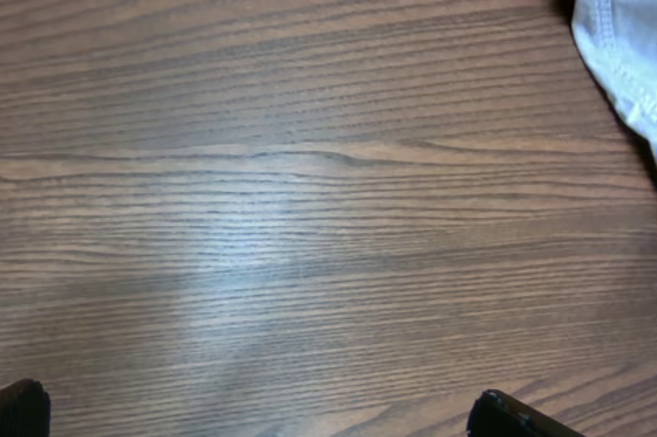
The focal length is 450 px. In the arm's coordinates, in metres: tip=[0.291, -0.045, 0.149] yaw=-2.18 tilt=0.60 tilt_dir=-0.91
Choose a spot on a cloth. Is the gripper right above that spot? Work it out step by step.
Cloth: at (637, 34)
Going straight down, the gripper lands at: (203, 337)
Offset right in the picture ≈ 0.318 m
Offset up in the picture ≈ 0.222 m
Picture right, in the arm's axes = (cos(yaw), sin(yaw)) = (cos(-2.18), sin(-2.18)) = (-0.572, -0.820)
Picture up, in the arm's axes = (-sin(yaw), cos(yaw)) = (0.820, -0.572)
Move = offset right × picture right + offset up × picture up = 0.318 × (-0.572, -0.820) + 0.222 × (0.820, -0.572) = (0.000, -0.388) m
New position = tip + move = (0.291, -0.045) + (0.000, -0.388) = (0.291, -0.433) m
Distance to move = √(0.000² + (-0.388)²) = 0.388 m
Lined up (within 0.02 m)? 0.388 ≥ 0.02, so no
